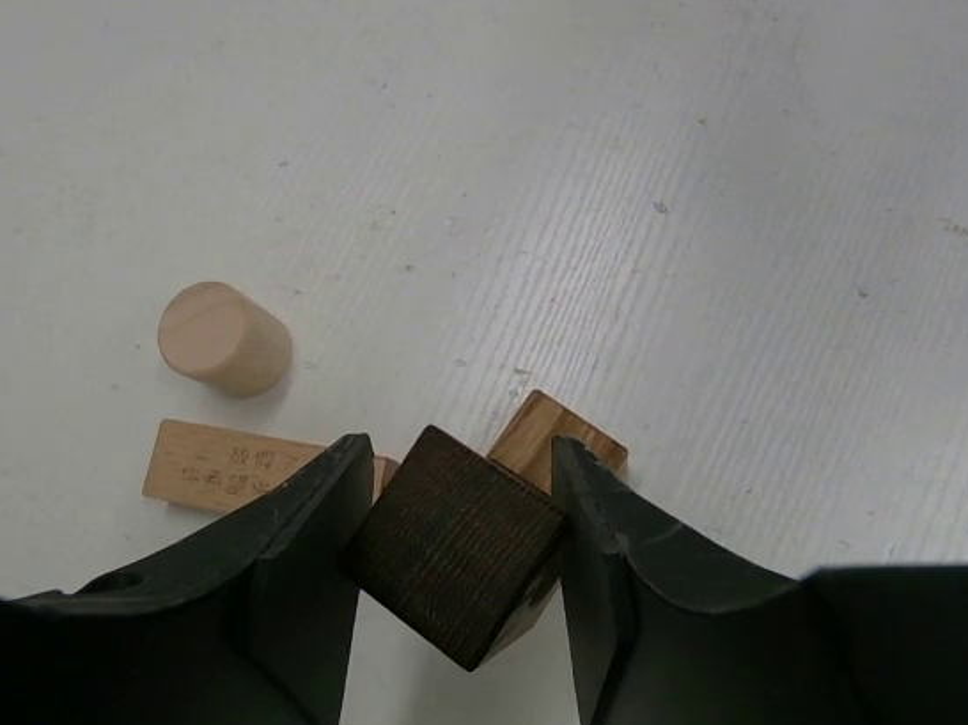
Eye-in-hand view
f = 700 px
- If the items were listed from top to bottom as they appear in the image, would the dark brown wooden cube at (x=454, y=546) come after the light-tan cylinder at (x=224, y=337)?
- yes
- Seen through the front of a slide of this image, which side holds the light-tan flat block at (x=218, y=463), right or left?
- left
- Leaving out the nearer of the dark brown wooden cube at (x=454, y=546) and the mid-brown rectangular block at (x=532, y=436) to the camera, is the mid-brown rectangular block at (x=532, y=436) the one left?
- yes
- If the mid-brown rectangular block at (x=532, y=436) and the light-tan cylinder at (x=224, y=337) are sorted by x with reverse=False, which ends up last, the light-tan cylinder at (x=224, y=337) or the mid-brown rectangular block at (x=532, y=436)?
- the mid-brown rectangular block
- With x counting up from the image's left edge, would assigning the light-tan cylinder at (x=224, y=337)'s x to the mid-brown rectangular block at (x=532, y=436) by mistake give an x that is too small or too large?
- too small
